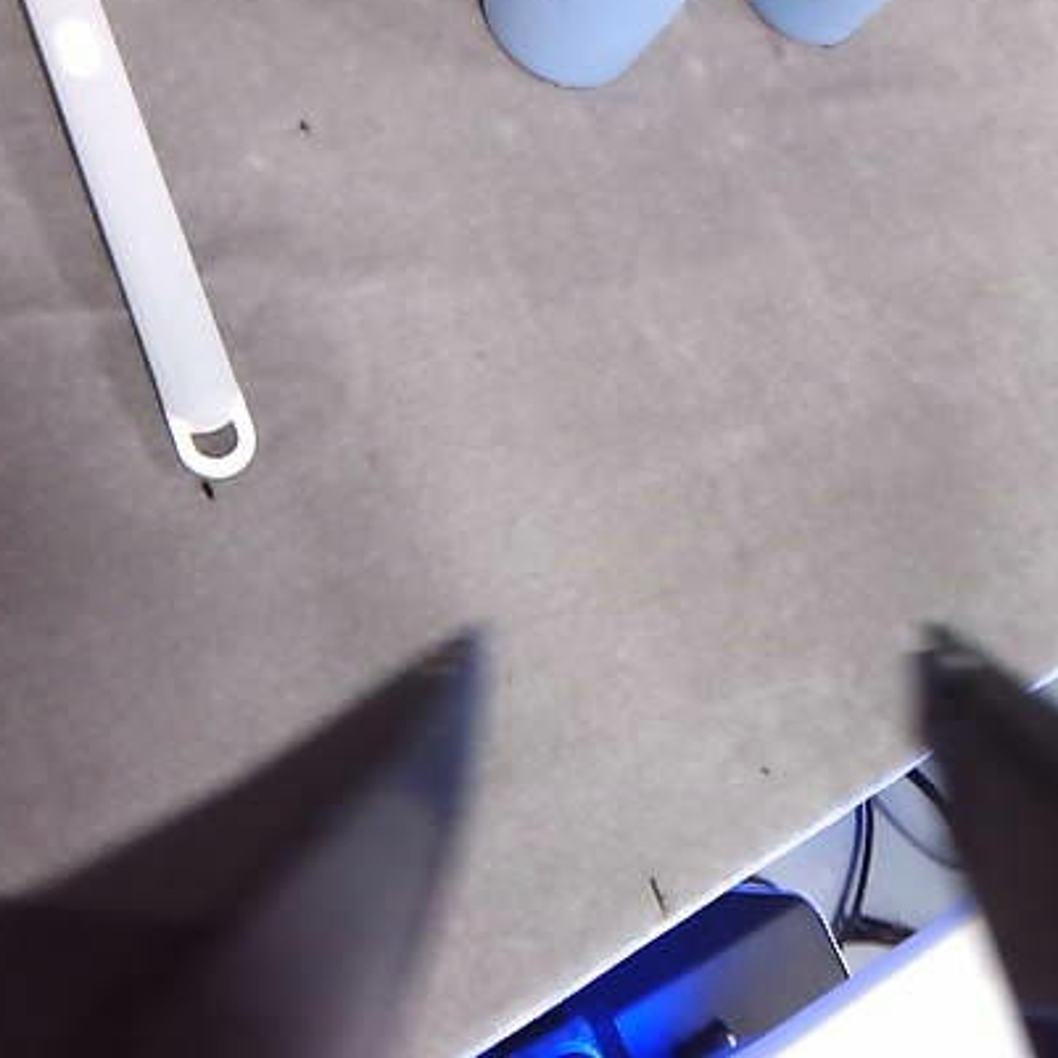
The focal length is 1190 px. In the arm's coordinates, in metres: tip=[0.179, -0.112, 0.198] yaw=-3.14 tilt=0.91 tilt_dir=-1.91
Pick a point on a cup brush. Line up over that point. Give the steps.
Cup brush: pixel (114, 188)
Spot straight below the gripper: (383, 883)
Error right in the picture ≈ -0.094 m
Error up in the picture ≈ 0.166 m
Picture right, in the arm's axes = (cos(yaw), sin(yaw)) = (cos(-3.14), sin(-3.14)) = (-1.000, -0.002)
Picture up, in the arm's axes = (-sin(yaw), cos(yaw)) = (0.002, -1.000)
Move = error right × picture right + error up × picture up = -0.094 × (-1.000, -0.002) + 0.166 × (0.002, -1.000) = (0.094, -0.166) m
Target = tip + move = (0.179, -0.112) + (0.094, -0.166) = (0.273, -0.278) m
Length of the move = √(0.094² + (-0.166)²) = 0.191 m
Lined up before moving (within 0.02 m)? 0.191 ≥ 0.02, so no
